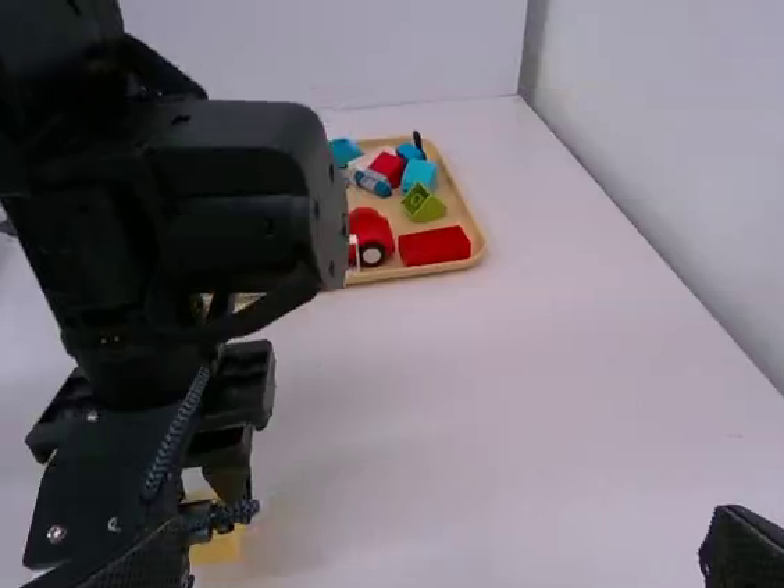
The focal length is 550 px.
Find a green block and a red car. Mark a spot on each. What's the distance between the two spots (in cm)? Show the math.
Green block: at (421, 205), depth ≈ 56.9 cm
Red car: at (369, 223), depth ≈ 52.6 cm
Offset in the image plane ≈ 5.6 cm
Depth offset = 56.9 - 52.6 = 4.3 cm
Straight-line distance = √(offset in the image plane² + depth offset²) = √(5.6² + 4.3²) = 7.1 cm
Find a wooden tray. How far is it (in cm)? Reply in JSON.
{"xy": [462, 216], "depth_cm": 59.2}
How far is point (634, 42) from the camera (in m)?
0.59
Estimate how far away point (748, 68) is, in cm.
45.1
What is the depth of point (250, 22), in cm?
67.6
